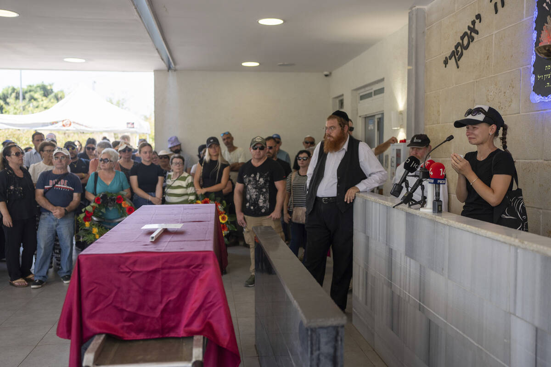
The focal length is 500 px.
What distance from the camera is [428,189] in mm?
2797

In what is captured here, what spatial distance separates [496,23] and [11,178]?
514 centimetres

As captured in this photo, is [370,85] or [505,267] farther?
[370,85]

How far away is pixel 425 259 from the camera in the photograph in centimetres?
277

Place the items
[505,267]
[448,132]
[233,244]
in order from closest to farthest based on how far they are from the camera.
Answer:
[505,267], [448,132], [233,244]

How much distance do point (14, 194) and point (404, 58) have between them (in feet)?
16.4

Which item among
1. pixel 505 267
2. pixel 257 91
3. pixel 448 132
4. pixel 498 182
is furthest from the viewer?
pixel 257 91

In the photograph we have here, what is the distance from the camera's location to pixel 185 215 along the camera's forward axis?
385cm

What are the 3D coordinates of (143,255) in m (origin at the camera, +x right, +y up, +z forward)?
(-0.65, -0.35, 2.44)

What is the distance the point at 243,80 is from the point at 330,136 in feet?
21.2

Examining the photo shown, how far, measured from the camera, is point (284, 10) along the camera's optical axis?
229 inches

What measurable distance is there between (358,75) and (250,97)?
108 inches

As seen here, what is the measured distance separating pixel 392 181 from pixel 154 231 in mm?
4637

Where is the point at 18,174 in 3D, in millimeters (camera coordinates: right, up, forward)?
(-2881, 100, 5594)

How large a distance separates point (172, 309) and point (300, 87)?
8620 millimetres

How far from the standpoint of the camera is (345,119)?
14.5 feet

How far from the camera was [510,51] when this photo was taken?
13.6 ft

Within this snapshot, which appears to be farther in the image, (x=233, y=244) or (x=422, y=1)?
(x=233, y=244)

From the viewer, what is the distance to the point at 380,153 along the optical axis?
6.75 metres

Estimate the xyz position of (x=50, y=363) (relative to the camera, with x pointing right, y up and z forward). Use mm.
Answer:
(-1622, -1298, 3598)

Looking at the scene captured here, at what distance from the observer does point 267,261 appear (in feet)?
9.71

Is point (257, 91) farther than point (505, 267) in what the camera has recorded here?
Yes

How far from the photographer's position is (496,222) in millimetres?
2994
